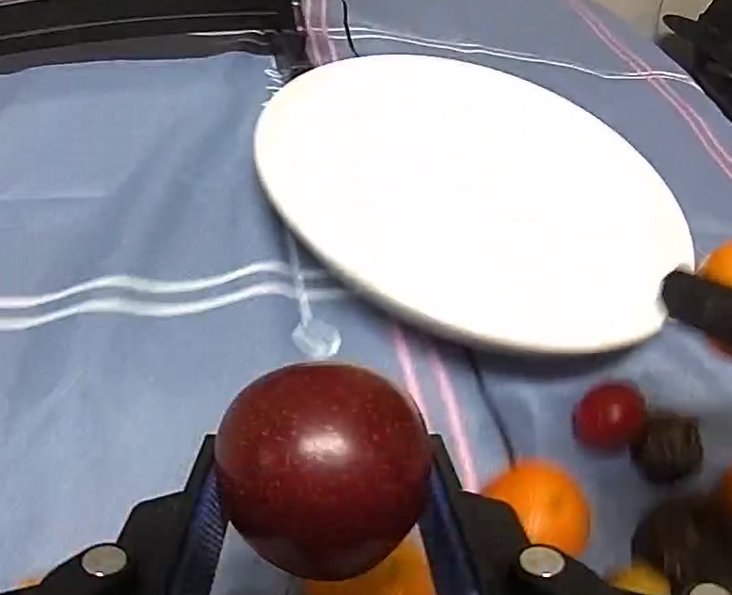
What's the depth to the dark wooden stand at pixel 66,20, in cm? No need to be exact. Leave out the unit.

35

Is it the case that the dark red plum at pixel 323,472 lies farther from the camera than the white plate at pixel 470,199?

no

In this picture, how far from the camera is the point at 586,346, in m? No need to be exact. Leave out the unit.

0.23

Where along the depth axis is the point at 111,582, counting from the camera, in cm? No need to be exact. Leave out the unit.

6

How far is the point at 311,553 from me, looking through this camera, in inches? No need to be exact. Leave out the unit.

4

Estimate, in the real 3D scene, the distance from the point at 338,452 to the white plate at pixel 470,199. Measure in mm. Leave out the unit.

262

